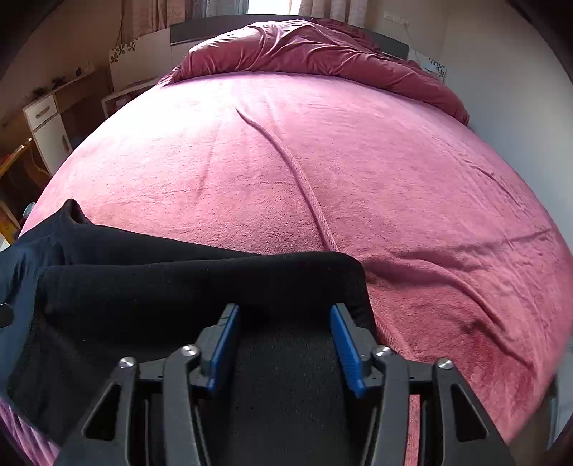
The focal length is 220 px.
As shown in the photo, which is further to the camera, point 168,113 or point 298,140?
point 168,113

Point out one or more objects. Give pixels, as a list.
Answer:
- white cabinet (46, 125)
- crumpled pink duvet (315, 46)

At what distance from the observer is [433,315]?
0.145 m

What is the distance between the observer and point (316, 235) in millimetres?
169

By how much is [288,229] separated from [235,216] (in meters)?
0.045

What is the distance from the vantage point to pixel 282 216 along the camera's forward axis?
6.99 inches

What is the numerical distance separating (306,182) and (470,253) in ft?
0.625

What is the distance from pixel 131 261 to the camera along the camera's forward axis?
134mm

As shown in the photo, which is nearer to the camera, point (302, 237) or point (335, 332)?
point (335, 332)

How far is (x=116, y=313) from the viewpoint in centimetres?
10.0

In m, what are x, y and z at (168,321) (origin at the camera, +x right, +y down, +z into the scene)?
(-0.067, 0.040, 0.108)

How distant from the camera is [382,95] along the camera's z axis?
0.594 metres

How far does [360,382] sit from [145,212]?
0.686ft

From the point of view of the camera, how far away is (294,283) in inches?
4.70

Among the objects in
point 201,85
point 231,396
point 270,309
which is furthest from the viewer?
point 201,85

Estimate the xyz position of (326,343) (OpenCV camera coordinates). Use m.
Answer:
(0.022, 0.051, 0.114)

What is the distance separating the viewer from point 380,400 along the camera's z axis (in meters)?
0.051

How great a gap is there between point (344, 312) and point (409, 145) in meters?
0.352
